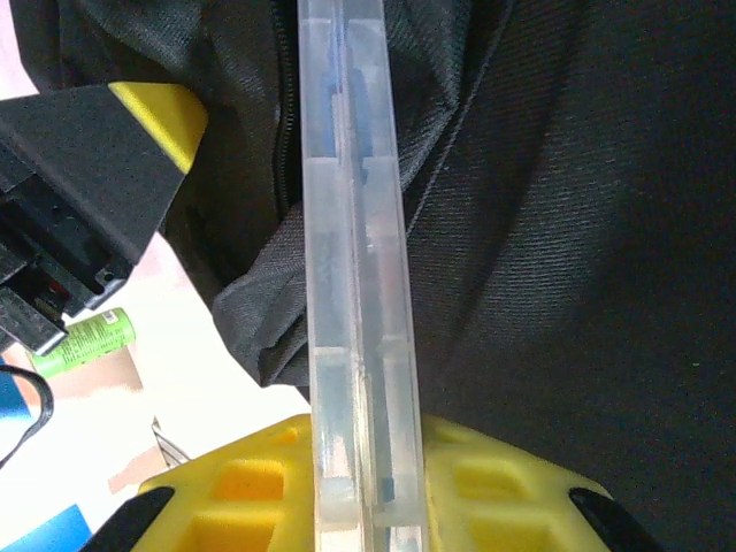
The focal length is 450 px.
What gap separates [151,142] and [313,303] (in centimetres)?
11.4

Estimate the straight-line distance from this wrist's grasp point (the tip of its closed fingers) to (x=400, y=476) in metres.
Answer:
0.027

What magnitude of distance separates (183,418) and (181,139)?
496mm

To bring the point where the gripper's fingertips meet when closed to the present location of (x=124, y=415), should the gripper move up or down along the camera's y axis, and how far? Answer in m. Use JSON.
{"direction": "down", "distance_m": 0.176}

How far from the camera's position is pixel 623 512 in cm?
5.9

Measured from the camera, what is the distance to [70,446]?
2.047ft

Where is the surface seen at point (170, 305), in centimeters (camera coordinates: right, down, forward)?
(-19.2, 2.9, 44.4)

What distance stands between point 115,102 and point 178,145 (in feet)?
0.075

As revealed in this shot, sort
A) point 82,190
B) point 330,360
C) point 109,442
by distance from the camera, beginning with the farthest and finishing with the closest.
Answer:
point 109,442, point 82,190, point 330,360

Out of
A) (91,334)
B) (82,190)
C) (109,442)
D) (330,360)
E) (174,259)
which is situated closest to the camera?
(330,360)

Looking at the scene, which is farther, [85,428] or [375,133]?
[85,428]

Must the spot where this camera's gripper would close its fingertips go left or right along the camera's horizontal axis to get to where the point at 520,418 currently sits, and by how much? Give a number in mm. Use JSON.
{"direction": "right", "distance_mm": 59}

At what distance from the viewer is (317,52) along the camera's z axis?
8.6 cm

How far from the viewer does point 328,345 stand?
0.239ft

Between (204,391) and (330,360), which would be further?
(204,391)

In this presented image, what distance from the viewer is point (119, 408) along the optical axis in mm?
667

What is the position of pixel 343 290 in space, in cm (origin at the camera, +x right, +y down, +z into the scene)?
(-0.4, 0.2, 7.5)

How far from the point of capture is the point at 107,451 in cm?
66.1

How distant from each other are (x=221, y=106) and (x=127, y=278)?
0.073 m

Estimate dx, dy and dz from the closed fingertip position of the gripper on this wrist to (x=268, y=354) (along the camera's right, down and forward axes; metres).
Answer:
(-0.046, 0.002, 0.112)

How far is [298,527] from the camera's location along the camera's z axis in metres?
0.063

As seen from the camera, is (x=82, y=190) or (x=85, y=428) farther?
(x=85, y=428)

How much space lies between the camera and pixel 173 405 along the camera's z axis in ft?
1.913

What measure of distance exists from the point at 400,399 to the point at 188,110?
14.6 centimetres

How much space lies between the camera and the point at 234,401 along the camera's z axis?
42.0 cm

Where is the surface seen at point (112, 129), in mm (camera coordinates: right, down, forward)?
(-83, -48, 147)

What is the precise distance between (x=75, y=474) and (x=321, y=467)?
738 millimetres
